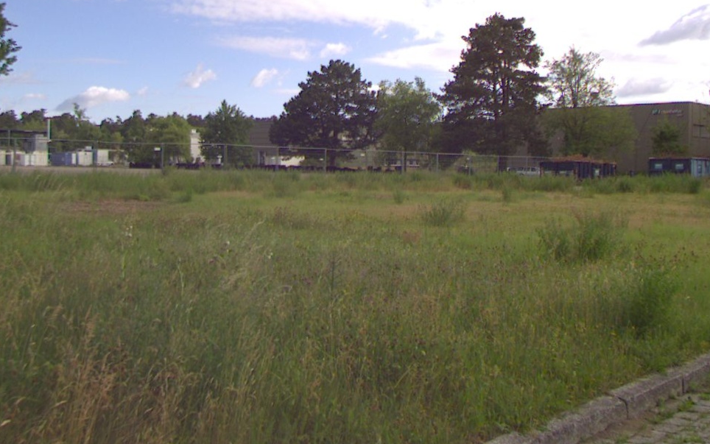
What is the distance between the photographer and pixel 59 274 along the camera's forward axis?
19.6 feet

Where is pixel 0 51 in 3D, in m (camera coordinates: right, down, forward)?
(-11.68, -5.39, 22.54)

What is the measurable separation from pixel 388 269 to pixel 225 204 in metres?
12.1

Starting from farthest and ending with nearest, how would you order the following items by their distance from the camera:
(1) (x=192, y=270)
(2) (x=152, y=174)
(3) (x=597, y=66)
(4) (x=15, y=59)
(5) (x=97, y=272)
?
1. (3) (x=597, y=66)
2. (2) (x=152, y=174)
3. (4) (x=15, y=59)
4. (1) (x=192, y=270)
5. (5) (x=97, y=272)

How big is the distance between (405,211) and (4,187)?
1277cm

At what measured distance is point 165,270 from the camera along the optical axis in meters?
6.39

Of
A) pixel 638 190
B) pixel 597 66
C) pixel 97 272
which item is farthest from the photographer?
pixel 597 66

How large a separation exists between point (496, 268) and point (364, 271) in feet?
5.21

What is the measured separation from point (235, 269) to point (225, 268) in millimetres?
216

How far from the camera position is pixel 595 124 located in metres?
81.4

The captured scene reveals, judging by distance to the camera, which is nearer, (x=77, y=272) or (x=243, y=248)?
(x=77, y=272)

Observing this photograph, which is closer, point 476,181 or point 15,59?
point 15,59

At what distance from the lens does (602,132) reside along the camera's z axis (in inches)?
3241

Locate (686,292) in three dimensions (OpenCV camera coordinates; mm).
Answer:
(3144, 630, 7563)

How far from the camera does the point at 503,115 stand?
80621 millimetres

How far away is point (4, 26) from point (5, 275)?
2026 centimetres

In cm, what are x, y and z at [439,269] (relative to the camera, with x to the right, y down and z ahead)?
(80, 44, 738)

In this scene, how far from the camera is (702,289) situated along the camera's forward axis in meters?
7.57

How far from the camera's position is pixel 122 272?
6447 mm

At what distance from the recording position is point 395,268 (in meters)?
7.81

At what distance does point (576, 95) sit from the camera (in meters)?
82.7

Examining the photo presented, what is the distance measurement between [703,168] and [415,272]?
1756 inches
